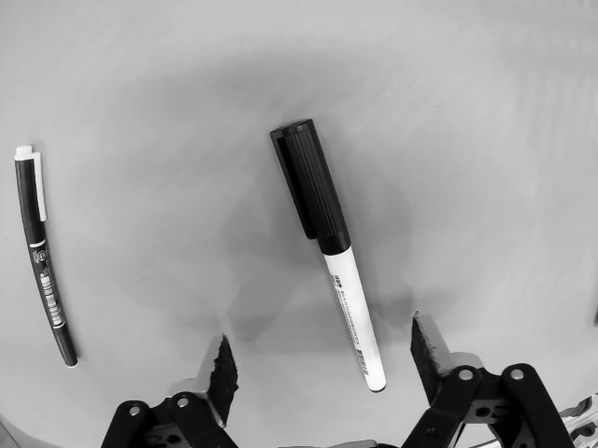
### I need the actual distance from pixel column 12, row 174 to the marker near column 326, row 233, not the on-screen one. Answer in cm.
~15.9 centimeters.

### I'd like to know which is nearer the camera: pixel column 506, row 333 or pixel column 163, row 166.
Pixel column 163, row 166.

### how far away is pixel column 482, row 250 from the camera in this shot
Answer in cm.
~13.8 centimeters.

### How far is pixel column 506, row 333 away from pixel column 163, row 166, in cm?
~19.4 centimeters.

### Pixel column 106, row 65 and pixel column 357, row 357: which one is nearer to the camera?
Pixel column 106, row 65.

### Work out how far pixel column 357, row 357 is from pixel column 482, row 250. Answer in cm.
~8.0 centimeters.

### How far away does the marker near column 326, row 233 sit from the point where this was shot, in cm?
~12.7 centimeters.

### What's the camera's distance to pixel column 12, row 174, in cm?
~12.7 centimeters.

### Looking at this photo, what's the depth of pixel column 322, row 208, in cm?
~12.3 centimeters.

